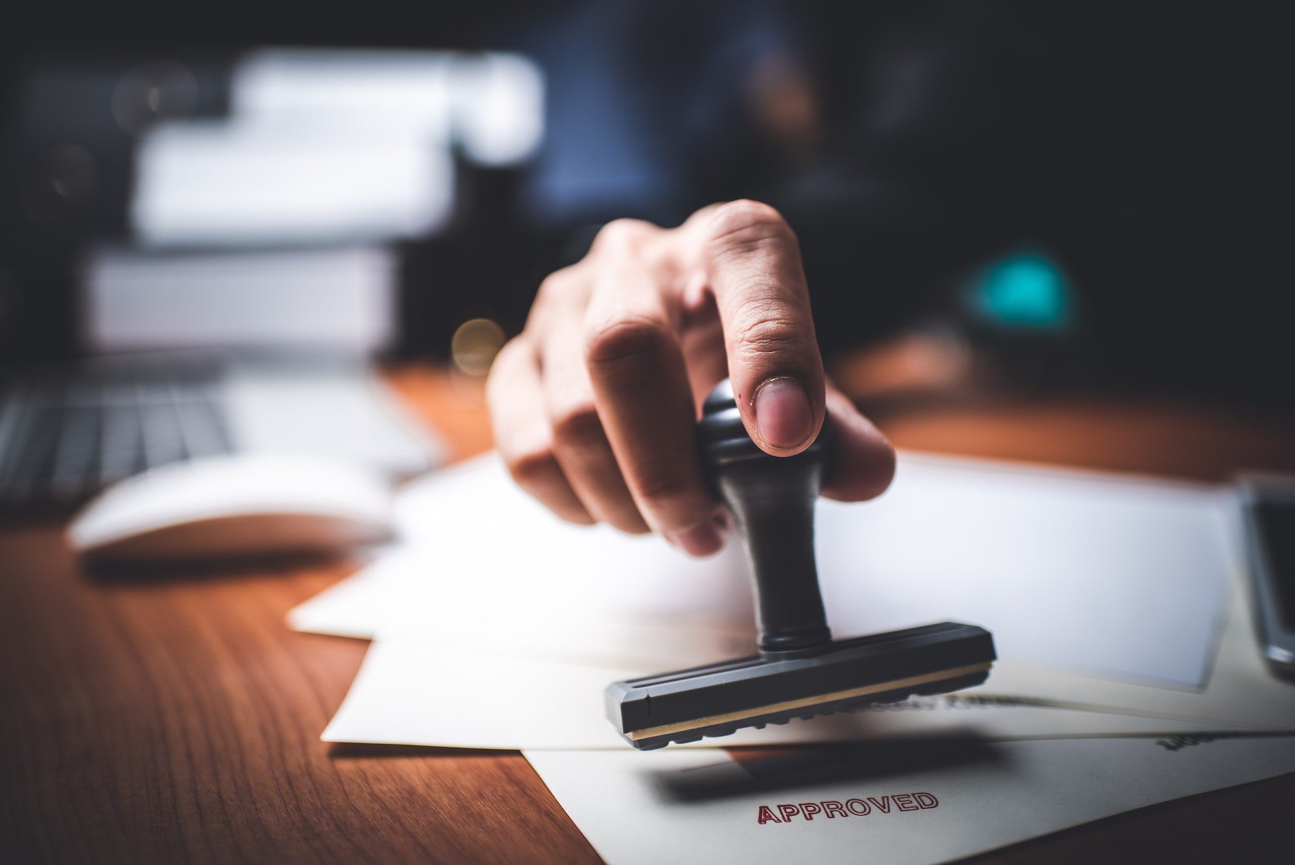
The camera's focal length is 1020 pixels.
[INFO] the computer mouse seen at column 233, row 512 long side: 10.5cm
